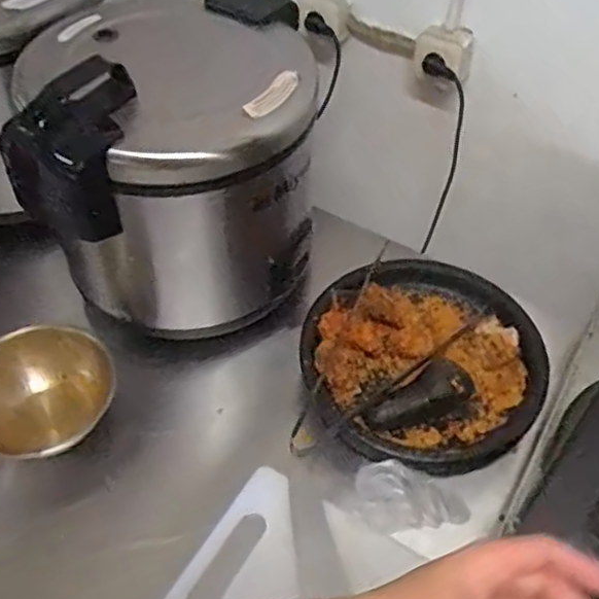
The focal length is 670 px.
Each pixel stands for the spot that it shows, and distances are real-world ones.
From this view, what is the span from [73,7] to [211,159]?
0.359 metres

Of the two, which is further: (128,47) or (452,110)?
(452,110)

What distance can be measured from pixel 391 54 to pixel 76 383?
73.3 centimetres

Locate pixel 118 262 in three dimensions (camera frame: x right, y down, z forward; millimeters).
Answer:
(-231, -47, 860)

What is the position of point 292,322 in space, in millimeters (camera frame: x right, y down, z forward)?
(-10, 36, 1042)

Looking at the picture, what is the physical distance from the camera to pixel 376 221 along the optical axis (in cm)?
126.8

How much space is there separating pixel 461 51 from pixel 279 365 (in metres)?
0.572

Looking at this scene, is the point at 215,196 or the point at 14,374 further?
the point at 14,374

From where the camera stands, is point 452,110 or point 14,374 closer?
point 14,374

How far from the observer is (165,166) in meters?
0.727

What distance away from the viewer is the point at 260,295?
37.36 inches

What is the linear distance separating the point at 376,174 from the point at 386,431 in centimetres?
56.1

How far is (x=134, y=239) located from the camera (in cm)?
82.1

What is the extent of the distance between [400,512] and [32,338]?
0.521 metres

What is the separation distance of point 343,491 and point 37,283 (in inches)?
25.11

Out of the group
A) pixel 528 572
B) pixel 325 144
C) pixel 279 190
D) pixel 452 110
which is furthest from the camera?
pixel 325 144

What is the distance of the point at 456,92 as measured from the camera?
1080 millimetres

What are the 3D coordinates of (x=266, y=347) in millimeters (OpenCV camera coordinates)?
(-52, 75, 1055)

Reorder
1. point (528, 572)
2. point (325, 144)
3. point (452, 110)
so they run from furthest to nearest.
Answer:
point (325, 144)
point (452, 110)
point (528, 572)

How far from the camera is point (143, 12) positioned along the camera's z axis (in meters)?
0.894

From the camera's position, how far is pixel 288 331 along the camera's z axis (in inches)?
41.28

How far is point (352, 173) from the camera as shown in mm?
1248

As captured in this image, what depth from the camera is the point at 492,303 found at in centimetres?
98.3
